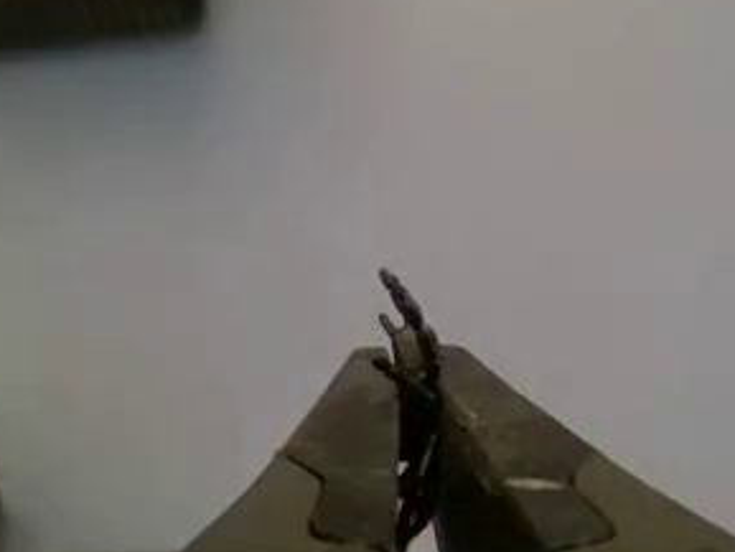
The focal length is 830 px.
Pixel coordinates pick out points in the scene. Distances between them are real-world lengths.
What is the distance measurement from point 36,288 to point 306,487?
0.227 meters

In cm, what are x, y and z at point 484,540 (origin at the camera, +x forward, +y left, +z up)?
(7.8, -1.1, -2.5)

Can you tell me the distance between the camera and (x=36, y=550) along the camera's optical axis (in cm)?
22.5

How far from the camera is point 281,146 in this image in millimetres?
300

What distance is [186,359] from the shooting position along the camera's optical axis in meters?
0.255

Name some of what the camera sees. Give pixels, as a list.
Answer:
- small black trinket [403,354]

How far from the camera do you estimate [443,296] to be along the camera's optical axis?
26.5 centimetres

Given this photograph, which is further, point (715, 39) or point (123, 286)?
point (715, 39)

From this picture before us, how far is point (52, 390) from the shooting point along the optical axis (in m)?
0.250

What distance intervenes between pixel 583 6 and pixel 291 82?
0.123 metres

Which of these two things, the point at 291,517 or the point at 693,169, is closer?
the point at 291,517

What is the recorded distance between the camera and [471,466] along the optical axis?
80 mm

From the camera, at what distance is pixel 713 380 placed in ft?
0.815

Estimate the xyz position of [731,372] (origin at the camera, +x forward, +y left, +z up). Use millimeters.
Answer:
(249, -107, -28)

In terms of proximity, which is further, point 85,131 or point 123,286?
point 85,131

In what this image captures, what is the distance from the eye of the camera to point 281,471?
0.235 feet

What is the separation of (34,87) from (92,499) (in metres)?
0.172
